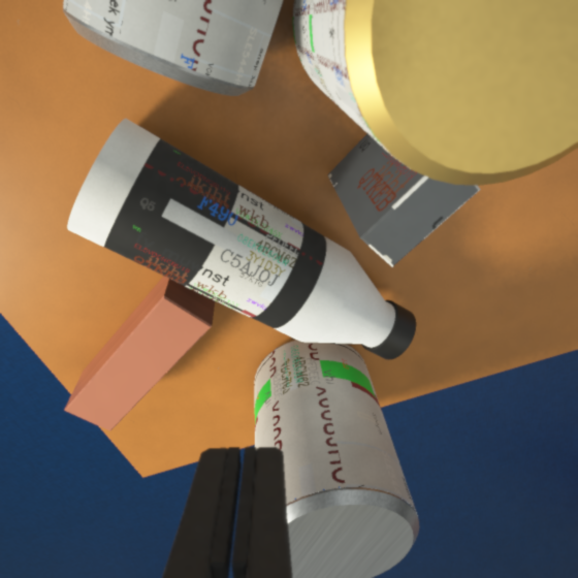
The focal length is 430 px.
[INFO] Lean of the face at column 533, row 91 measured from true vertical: 90 deg
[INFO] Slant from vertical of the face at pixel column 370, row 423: 0 deg
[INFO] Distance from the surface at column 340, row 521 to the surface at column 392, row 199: 133 mm
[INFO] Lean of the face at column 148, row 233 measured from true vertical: 88 deg
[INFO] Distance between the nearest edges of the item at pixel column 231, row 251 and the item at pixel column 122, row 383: 10 mm
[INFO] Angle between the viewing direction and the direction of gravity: 32 deg
